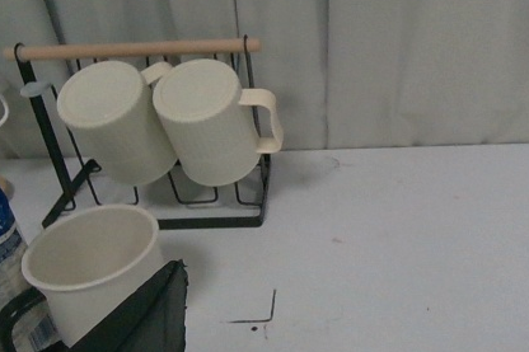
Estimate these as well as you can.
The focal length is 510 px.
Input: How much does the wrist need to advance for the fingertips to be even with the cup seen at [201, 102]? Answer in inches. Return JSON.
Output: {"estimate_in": 12.6}
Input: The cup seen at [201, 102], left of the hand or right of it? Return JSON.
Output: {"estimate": "left"}
